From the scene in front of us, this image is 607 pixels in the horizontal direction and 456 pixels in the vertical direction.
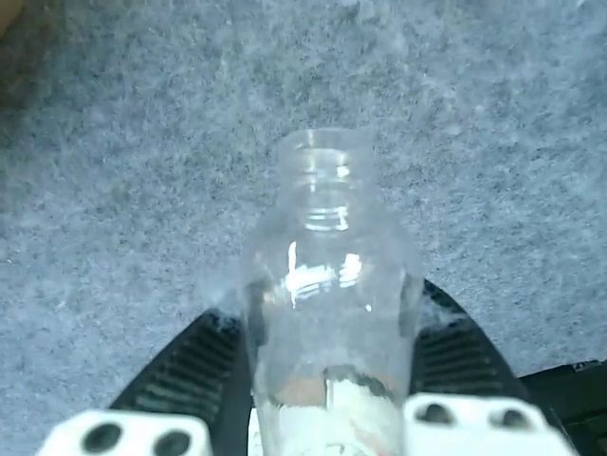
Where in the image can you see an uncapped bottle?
[327,275]

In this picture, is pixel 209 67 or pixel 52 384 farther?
pixel 52 384

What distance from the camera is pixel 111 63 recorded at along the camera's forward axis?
6.91 inches

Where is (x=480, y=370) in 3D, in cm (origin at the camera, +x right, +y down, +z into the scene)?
(3.7, 3.0, 9.0)

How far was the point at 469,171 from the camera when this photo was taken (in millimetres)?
187

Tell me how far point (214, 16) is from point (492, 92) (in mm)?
113

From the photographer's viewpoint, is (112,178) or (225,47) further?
(112,178)

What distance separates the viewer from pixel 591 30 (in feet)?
0.524

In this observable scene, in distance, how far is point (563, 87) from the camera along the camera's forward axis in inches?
6.67

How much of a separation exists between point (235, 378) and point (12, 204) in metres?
0.174

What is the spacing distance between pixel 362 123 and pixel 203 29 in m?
0.073

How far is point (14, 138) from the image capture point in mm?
193

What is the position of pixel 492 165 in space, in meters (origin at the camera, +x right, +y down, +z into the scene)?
(0.082, -0.026, 0.185)

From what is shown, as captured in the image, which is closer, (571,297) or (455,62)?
(455,62)

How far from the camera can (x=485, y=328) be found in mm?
227

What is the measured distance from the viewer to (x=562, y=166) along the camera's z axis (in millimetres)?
184

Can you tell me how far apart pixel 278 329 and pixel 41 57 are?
0.502 feet

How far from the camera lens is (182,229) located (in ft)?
0.687
